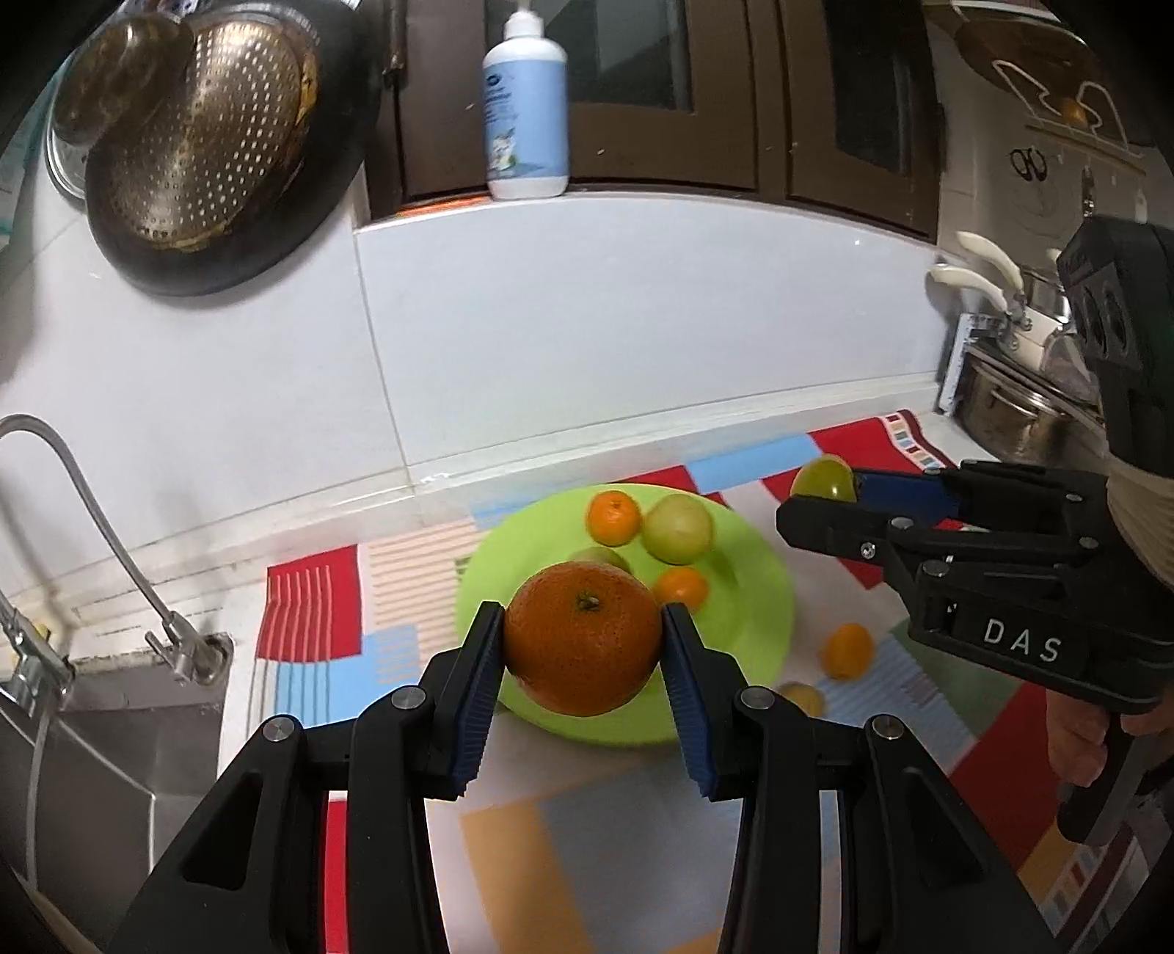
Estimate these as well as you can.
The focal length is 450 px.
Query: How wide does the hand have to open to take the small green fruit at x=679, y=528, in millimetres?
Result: 50 millimetres
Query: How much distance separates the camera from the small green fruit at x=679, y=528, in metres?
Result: 0.294 metres, roughly.
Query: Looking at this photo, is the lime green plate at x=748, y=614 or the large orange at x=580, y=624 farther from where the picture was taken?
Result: The lime green plate, I'd say.
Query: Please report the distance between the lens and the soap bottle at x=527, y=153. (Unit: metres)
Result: Looks like 0.240 metres.
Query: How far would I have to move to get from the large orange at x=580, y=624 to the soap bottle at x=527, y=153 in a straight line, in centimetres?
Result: I get 30.1 centimetres.
